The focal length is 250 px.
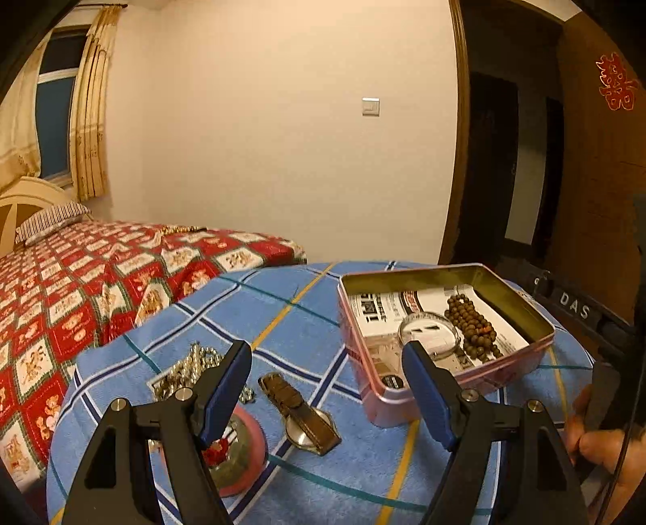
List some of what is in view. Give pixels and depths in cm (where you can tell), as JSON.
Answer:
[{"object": "red patterned cover", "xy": [101, 290]}, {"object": "brown bead string", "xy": [472, 327]}, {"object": "pink tin box", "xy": [397, 404], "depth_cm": 13.4}, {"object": "clear bangle", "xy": [430, 335]}, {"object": "silver bead chain", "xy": [189, 369]}, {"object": "brown strap", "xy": [300, 416], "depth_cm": 14.9}]

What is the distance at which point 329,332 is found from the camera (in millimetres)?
244

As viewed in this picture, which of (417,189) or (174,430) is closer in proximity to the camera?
(174,430)

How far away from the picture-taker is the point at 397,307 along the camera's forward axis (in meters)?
0.271

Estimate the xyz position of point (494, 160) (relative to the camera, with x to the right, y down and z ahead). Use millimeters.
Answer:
(1819, -1275, 1999)

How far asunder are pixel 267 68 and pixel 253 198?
0.823 metres

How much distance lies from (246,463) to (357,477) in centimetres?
6.8

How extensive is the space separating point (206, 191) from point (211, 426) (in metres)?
1.746

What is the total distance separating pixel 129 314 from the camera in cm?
24.8

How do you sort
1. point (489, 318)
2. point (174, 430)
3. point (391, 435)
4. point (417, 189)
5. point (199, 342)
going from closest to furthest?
point (174, 430), point (391, 435), point (199, 342), point (489, 318), point (417, 189)

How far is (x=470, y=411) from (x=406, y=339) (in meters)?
0.174

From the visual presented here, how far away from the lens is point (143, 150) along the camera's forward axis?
4.845ft

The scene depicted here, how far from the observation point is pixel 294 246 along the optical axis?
1.900 ft

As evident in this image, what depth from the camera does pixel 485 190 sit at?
7.147 feet

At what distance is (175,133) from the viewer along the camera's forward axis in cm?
134.2

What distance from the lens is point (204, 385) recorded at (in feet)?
0.248

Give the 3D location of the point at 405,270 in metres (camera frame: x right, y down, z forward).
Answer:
(0.091, -0.010, 0.275)

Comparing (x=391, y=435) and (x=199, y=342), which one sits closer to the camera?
(x=391, y=435)
